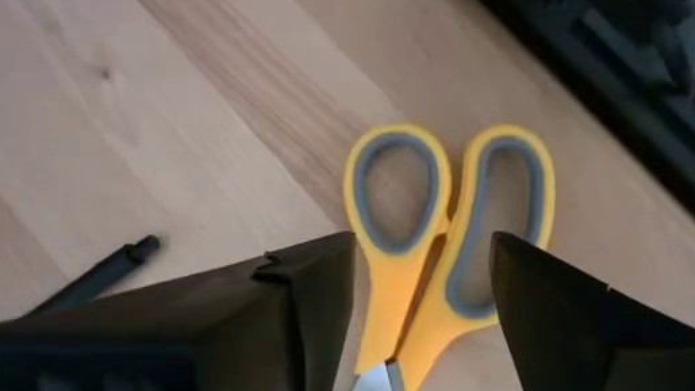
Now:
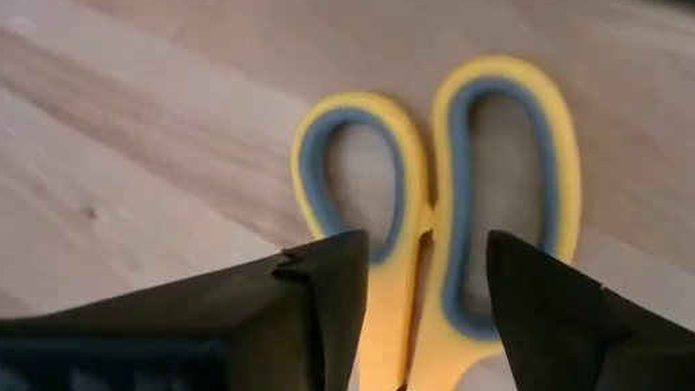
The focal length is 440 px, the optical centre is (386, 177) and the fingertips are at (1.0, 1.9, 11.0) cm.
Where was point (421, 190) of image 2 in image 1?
[445, 204]
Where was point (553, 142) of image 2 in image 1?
[542, 191]
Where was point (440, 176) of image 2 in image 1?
[458, 200]
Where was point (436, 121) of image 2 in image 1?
[468, 161]
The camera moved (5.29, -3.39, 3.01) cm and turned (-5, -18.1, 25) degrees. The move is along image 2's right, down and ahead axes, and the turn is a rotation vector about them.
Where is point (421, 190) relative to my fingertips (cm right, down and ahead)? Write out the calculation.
Same point in image 1: (445, 204)
Lens distortion: small
With the camera's turn undone = (445, 204) rotated by (5, 18.1, -25) degrees = (592, 105)
Shift in x = 592 − 421 = 171 px
Pixels from centre = 592 − 386 = 206 px
Depth = (focal length × move right − pixels from centre × move ahead) / shift = (440 × 5.29 − 206 × 3.01) / 171 = (2327.6 − 620.06) / 171 = 1707.54 / 171 = 10.0 cm
Right of the camera = (x − centre x) × depth / focal length = (421 − 386) × 10.0 / 440 = 0.8 cm
Down from the camera = (y − centre y) × depth / focal length = (190 − 177) × 10.0 / 440 = 0.3 cm
From the fingertips = (right, down, depth) − fingertips = (0.8, 0.3, 10.0) − (1.0, 1.9, 11.0) = (-0.2, -1.6, -1.0) cm
If I closed now, would that point be between the fingertips? no
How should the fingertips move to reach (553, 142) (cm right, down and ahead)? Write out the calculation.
Same point in image 1: (542, 191)
Lens distortion: small
With the camera's turn undone = (542, 191) rotated by (5, 18.1, -25) degrees = (702, 38)
Shift in x = 702 − 553 = 149 px
Pixels from centre = 702 − 386 = 316 px
Depth = (focal length × move right − pixels from centre × move ahead) / shift = (440 × 5.29 − 316 × 3.01) / 149 = (2327.6 − 951.16) / 149 = 1376.44 / 149 = 9.2 cm
Right of the camera = (x − centre x) × depth / focal length = (553 − 386) × 9.2 / 440 = 3.5 cm
Down from the camera = (y − centre y) × depth / focal length = (142 − 177) × 9.2 / 440 = -0.7 cm
From the fingertips = (right, down, depth) − fingertips = (3.5, -0.7, 9.2) − (1.0, 1.9, 11.0) = (2.5, -2.6, -1.8) cm
If I closed now, would that point be between the fingertips? no
